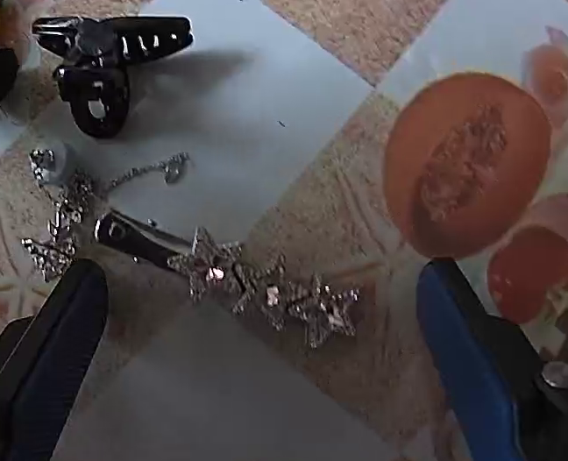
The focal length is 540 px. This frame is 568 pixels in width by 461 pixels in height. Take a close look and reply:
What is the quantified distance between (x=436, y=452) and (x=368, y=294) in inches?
1.76

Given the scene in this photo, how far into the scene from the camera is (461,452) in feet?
0.406

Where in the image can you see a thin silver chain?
[74, 199]

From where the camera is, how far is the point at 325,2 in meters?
0.138

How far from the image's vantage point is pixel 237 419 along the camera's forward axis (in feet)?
0.409

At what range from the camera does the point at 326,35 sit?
0.137 meters

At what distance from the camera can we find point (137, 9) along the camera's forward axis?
5.41 inches

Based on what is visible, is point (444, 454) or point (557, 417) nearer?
point (557, 417)

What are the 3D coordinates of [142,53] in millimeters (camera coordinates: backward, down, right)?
(-126, -44, -35)

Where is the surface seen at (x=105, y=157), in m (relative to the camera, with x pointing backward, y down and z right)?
(-0.132, -0.018, -0.046)

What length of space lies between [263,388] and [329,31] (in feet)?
0.305

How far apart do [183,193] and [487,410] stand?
8.6 centimetres

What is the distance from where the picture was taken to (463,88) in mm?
135

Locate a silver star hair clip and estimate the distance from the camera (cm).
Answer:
[266, 287], 12.8 cm

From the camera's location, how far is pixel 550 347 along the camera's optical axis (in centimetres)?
12.7

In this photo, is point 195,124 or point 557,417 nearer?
point 557,417

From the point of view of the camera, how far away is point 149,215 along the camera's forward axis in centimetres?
13.0

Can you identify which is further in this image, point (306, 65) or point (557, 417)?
point (306, 65)

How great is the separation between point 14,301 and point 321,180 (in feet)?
0.278
